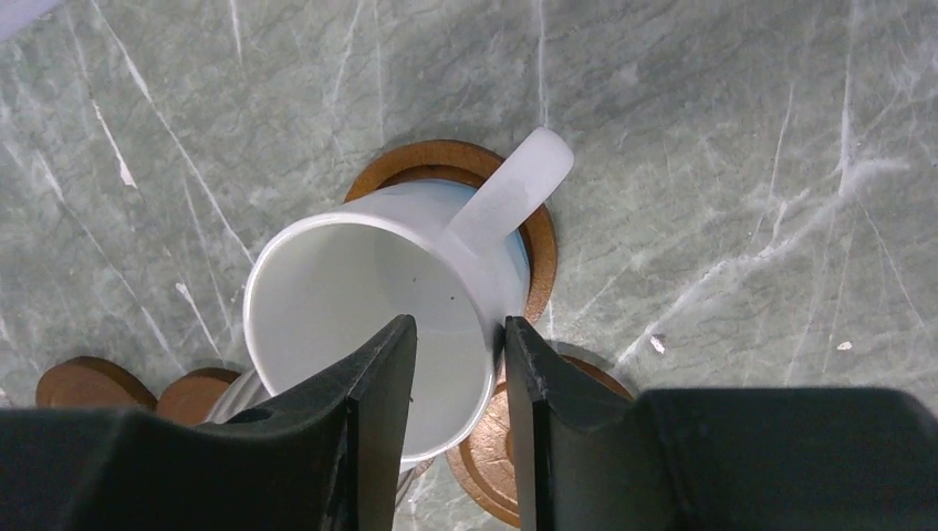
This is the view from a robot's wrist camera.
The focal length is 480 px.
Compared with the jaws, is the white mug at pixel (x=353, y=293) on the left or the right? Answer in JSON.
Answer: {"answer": "left"}
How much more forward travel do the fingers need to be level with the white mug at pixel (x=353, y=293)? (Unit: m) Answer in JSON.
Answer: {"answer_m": 0.042}
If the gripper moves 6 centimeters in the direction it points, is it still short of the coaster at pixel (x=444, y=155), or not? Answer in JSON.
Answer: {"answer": true}
